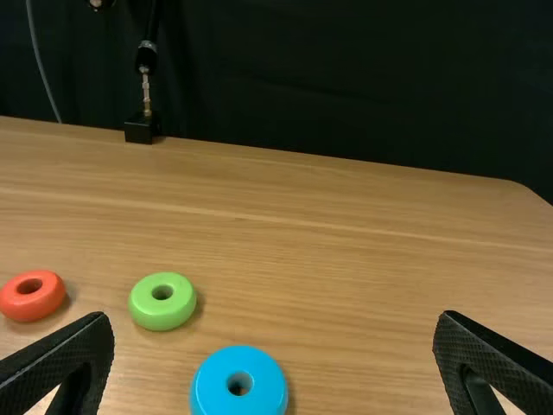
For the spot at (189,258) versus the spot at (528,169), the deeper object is the spot at (528,169).
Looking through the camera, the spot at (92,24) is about 60.2 cm away.
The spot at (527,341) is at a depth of 30.2 cm.
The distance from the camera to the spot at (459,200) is 53.2 cm.
